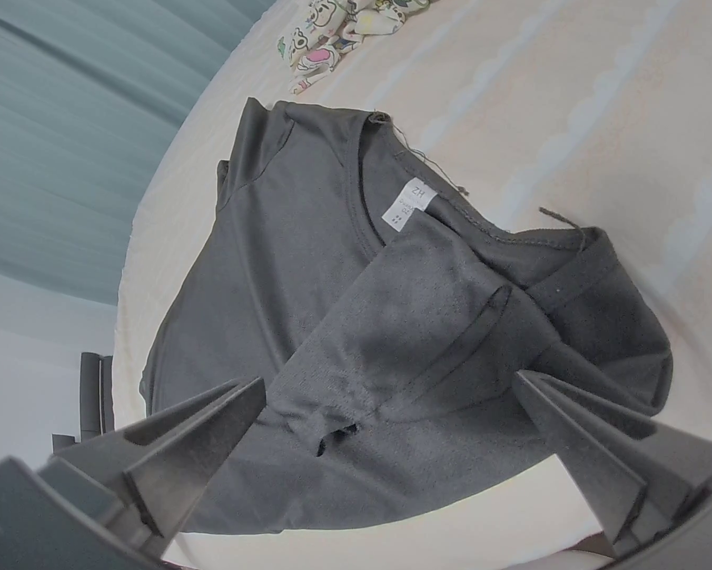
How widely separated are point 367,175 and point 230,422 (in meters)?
0.17

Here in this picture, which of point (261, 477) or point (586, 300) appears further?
point (261, 477)

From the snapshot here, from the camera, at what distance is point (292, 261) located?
0.22m

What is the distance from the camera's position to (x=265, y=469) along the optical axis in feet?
0.61

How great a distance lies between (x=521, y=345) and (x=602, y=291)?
0.04 metres

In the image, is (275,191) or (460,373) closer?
(460,373)

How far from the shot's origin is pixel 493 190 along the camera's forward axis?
0.426ft

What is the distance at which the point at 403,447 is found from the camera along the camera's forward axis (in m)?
0.12

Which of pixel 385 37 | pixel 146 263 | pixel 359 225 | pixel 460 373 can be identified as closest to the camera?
pixel 460 373

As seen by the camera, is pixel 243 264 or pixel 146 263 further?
pixel 146 263

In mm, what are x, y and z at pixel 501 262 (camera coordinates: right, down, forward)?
(68, -9, 117)

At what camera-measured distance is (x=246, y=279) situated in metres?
0.24

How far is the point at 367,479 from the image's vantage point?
129 millimetres

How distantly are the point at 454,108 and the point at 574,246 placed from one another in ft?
0.40

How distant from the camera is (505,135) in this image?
0.13 m

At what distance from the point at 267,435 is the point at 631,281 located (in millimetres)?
236

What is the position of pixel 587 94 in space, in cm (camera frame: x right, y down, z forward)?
(12.9, -10.2, 9.6)

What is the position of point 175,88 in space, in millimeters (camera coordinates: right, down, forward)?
(-965, -959, 1044)

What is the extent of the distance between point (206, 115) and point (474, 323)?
880 mm

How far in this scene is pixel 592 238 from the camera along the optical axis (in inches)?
3.55

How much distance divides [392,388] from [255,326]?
0.462 ft

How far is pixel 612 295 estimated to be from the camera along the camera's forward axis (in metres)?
0.08

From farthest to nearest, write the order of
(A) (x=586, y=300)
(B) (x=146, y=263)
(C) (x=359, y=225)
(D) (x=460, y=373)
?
(B) (x=146, y=263) > (C) (x=359, y=225) > (D) (x=460, y=373) > (A) (x=586, y=300)
